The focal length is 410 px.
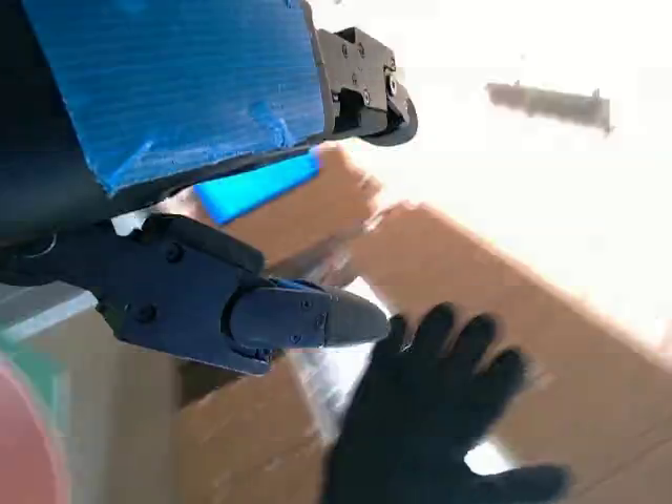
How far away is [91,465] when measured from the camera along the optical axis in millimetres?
1550

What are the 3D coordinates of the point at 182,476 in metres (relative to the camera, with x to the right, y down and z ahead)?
(-0.797, 1.159, 2.135)

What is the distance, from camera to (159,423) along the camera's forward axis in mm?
2222

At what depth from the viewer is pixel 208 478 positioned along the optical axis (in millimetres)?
2093

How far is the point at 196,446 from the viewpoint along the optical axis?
2.26m

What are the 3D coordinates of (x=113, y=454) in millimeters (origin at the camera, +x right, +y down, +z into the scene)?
(-926, 837, 1710)

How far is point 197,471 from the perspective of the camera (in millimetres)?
2133

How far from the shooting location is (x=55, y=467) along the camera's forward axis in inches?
10.30

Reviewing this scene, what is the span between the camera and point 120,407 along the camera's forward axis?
75.63 inches

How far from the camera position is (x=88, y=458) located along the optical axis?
1.55 m

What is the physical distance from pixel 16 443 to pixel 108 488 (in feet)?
5.50

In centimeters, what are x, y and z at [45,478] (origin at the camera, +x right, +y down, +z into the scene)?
(-18.4, 14.2, 25.9)

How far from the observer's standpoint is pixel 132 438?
6.251 ft
